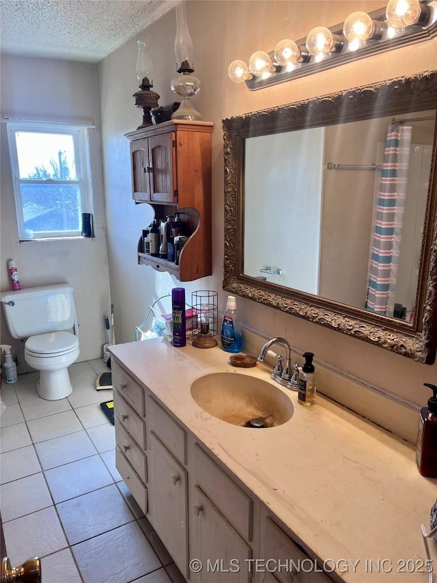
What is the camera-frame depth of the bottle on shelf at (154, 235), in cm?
229.1
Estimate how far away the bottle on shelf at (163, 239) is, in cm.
222.3
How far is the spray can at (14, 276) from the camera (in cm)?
325.0
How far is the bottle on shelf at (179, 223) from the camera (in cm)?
217.8
